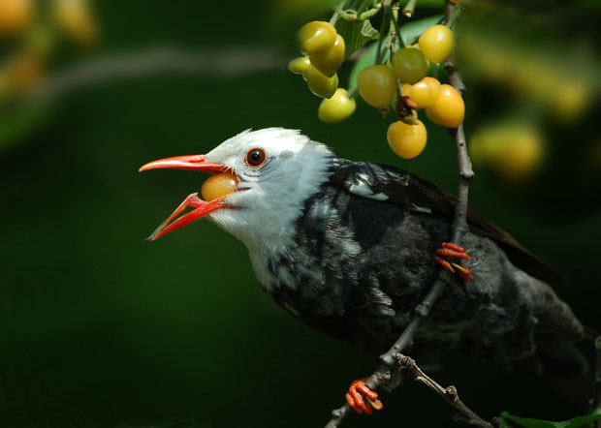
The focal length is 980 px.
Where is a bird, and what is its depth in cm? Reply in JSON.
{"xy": [384, 256], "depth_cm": 28.3}
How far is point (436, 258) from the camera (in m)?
0.281
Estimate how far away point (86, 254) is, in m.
0.285
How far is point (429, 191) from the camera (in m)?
0.294
